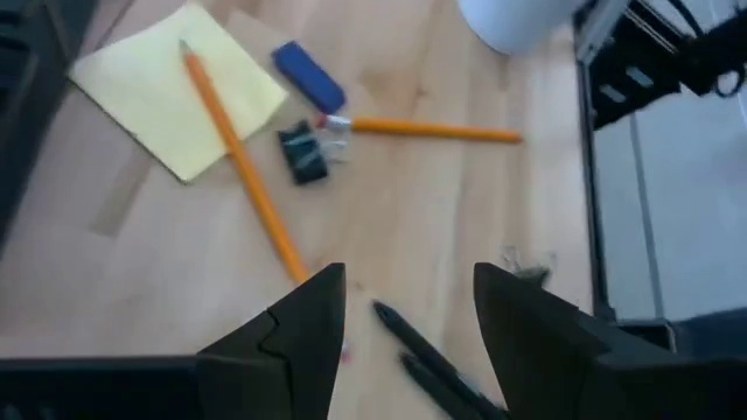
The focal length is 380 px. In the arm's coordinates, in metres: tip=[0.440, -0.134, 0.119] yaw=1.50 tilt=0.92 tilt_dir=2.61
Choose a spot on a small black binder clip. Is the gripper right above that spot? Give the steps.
Small black binder clip: pixel (305, 154)
Going straight down, the gripper lands at: (297, 327)
Gap right in the picture ~ -0.009 m, ignoring height (the point only appears right of the landing spot because of the viewpoint)
Gap up in the picture ~ 0.090 m
Picture right, in the arm's axes = (cos(yaw), sin(yaw)) = (cos(1.50), sin(1.50)) = (0.071, 0.997)
Picture up, in the arm's axes = (-sin(yaw), cos(yaw)) = (-0.997, 0.071)
Move = gap right * picture right + gap up * picture up = -0.009 * (0.071, 0.997) + 0.090 * (-0.997, 0.071) = (-0.090, -0.003) m
Goal = tip + move = (0.440, -0.134) + (-0.090, -0.003) = (0.350, -0.137) m
Length of the move = sqrt((-0.090)**2 + (-0.003)**2) = 0.090 m
Lined up (within 0.02 m)? 0.090 >= 0.02, so no
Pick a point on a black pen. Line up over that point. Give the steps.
Black pen: pixel (426, 355)
Going straight down, the gripper lands at: (297, 327)
Gap right in the picture ~ 0.072 m
Gap up in the picture ~ -0.011 m
Picture right, in the arm's axes = (cos(yaw), sin(yaw)) = (cos(1.50), sin(1.50)) = (0.071, 0.997)
Picture up, in the arm's axes = (-sin(yaw), cos(yaw)) = (-0.997, 0.071)
Move = gap right * picture right + gap up * picture up = 0.072 * (0.071, 0.997) + (-0.011) * (-0.997, 0.071) = (0.016, 0.071) m
Goal = tip + move = (0.440, -0.134) + (0.016, 0.071) = (0.456, -0.063) m
Length of the move = sqrt(0.016**2 + 0.071**2) = 0.073 m
Lined up to begin with (within 0.02 m)? 0.073 >= 0.02, so no
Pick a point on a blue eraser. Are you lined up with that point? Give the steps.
Blue eraser: pixel (309, 77)
Going straight down, the gripper lands at: (297, 327)
Gap right in the picture ~ -0.012 m, ignoring height (the point only appears right of the landing spot because of the viewpoint)
Gap up in the picture ~ 0.144 m
Picture right, in the arm's axes = (cos(yaw), sin(yaw)) = (cos(1.50), sin(1.50)) = (0.071, 0.997)
Picture up, in the arm's axes = (-sin(yaw), cos(yaw)) = (-0.997, 0.071)
Move = gap right * picture right + gap up * picture up = -0.012 * (0.071, 0.997) + 0.144 * (-0.997, 0.071) = (-0.144, -0.002) m
Goal = tip + move = (0.440, -0.134) + (-0.144, -0.002) = (0.296, -0.136) m
Length of the move = sqrt((-0.144)**2 + (-0.002)**2) = 0.144 m
Lined up (within 0.02 m)? 0.144 >= 0.02, so no
